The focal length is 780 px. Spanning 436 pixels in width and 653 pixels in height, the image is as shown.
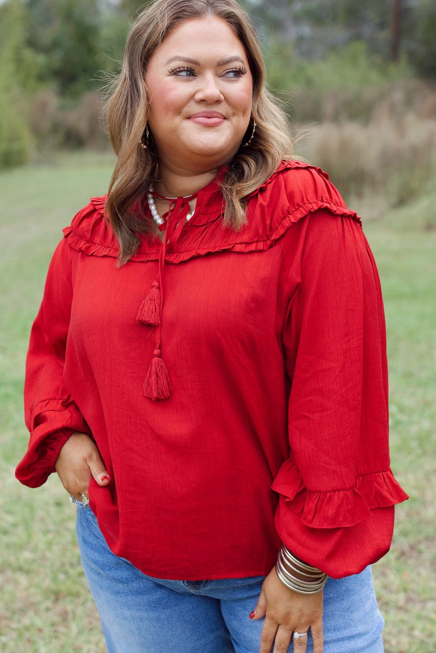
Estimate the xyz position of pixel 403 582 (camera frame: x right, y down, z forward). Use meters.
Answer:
(0.67, 0.93, 2.83)

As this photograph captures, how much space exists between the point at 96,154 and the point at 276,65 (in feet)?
27.7

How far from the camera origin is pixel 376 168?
10340 mm

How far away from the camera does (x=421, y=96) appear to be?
1528 cm

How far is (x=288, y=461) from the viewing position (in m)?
1.24

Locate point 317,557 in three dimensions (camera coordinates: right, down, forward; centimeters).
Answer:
(14, 33, 113)

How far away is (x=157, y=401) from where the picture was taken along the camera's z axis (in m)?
1.27

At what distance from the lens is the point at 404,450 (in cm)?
382

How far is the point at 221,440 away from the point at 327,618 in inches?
12.8

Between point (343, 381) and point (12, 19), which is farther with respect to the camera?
point (12, 19)

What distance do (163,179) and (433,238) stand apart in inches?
305

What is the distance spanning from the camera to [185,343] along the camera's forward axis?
4.03 ft

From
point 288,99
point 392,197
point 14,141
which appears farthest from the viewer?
point 14,141

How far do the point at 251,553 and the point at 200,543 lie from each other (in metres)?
0.08

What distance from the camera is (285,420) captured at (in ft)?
4.20

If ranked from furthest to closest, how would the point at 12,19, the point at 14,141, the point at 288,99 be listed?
the point at 12,19 > the point at 14,141 > the point at 288,99

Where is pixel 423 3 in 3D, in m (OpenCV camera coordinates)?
(7.15, -11.25, 27.44)

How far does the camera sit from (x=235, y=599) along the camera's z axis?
131 centimetres

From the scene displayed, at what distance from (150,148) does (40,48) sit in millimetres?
37428

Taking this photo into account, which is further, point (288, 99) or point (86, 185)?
point (86, 185)

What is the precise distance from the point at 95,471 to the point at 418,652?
5.12ft

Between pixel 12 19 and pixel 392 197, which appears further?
pixel 12 19

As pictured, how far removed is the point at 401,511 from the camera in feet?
10.8
